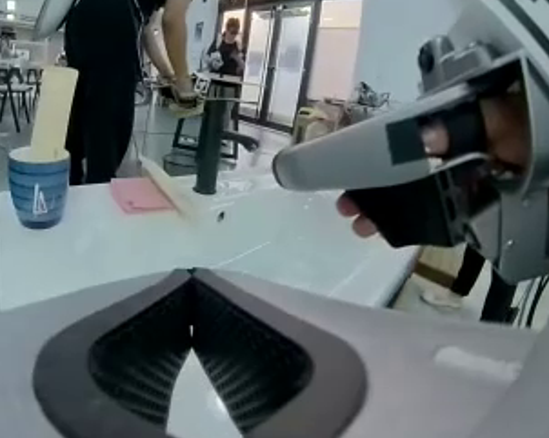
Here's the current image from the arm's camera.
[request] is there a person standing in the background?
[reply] yes, there is
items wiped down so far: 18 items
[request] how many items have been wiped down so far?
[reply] 18 items have been wiped down so far.
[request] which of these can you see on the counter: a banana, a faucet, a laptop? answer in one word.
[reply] faucet
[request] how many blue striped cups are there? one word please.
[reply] one
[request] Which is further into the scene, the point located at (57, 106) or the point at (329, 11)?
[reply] The point at (329, 11), by depth.
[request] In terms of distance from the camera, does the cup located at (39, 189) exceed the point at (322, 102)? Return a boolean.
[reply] false
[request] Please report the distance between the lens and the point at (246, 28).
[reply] I'd estimate 4770 mm.
